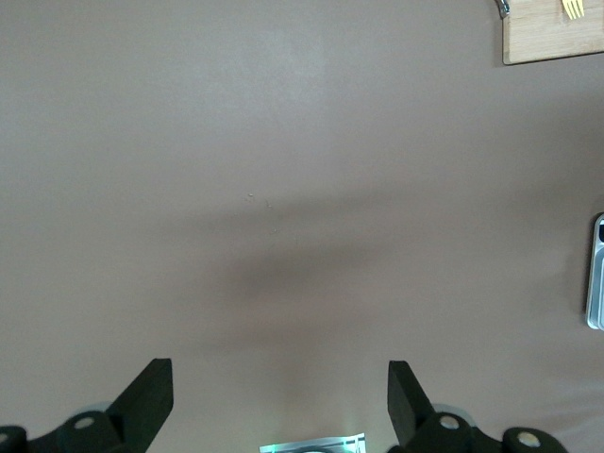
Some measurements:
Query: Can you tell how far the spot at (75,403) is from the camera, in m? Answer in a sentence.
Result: From the lens, the spot at (75,403) is about 0.624 metres away.
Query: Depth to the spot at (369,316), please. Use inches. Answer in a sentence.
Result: The spot at (369,316) is at a depth of 23.8 inches.
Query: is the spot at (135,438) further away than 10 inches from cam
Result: No
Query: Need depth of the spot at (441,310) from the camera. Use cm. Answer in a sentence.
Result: Measured from the camera, the spot at (441,310) is 60.9 centimetres away.
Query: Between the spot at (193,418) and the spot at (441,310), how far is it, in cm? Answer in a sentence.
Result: As the crow flies, the spot at (441,310) to the spot at (193,418) is 47.2 centimetres.
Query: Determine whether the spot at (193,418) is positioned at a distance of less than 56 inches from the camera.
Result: Yes
